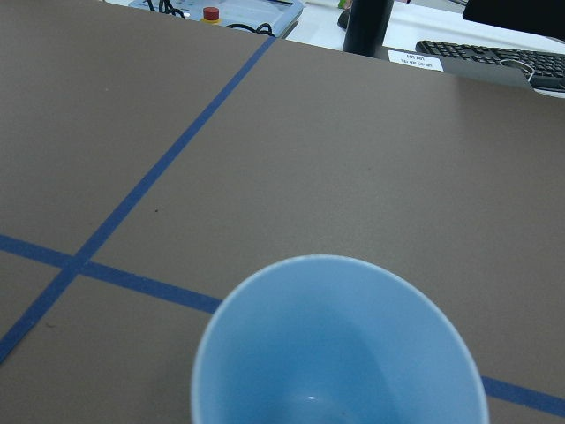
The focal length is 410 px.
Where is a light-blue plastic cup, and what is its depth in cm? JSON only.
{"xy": [324, 339], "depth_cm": 17.9}
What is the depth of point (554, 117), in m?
0.441
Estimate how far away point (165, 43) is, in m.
0.474
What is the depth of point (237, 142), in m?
0.345
